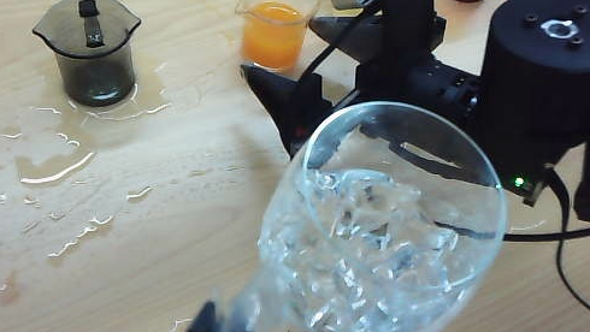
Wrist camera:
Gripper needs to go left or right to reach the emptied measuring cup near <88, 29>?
left
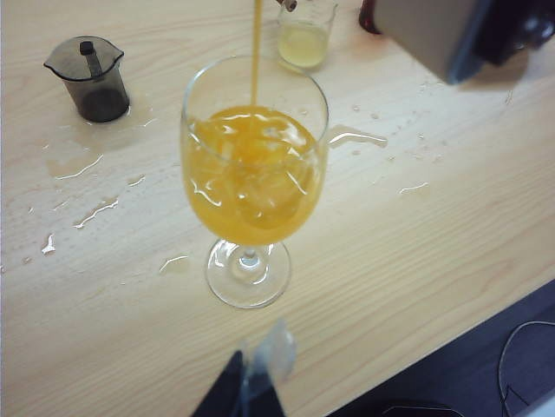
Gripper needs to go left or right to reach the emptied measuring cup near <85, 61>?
left
